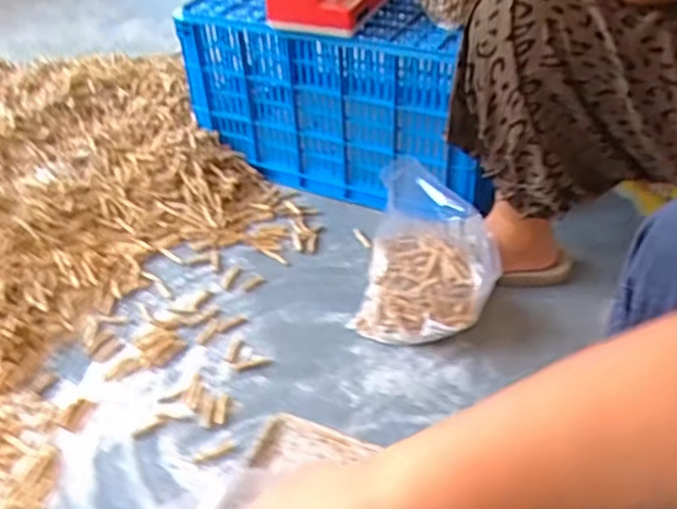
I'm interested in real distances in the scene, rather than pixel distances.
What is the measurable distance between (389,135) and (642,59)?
1.366 feet

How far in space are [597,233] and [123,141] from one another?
85.7 cm

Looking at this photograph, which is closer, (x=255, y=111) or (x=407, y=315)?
(x=407, y=315)

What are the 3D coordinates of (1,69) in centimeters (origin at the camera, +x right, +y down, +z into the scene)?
(-72.3, -39.7, 139.4)

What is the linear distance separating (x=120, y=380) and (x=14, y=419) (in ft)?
0.449

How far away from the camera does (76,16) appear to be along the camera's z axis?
1895 mm

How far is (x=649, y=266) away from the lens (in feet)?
1.449

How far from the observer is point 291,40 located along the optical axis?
3.419 ft

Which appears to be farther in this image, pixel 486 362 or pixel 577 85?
pixel 486 362

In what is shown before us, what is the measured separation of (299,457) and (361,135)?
0.597 meters

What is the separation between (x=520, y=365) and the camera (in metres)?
0.879

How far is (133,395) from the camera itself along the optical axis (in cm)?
86.9

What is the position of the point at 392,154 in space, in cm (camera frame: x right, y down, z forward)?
(8.9, -16.6, 107.9)

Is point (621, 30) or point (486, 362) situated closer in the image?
point (621, 30)

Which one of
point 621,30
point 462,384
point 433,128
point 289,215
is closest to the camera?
point 621,30

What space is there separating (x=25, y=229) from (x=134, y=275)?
0.200m

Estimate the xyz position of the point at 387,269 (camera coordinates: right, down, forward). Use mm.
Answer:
(66, 20, 881)

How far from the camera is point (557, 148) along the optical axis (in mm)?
837

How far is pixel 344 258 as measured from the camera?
106.9 centimetres

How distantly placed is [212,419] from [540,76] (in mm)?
582

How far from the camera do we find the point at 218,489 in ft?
2.525

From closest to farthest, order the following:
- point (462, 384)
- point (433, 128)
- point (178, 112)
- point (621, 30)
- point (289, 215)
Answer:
point (621, 30)
point (462, 384)
point (433, 128)
point (289, 215)
point (178, 112)

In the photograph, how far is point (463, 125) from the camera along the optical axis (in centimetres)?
85.3
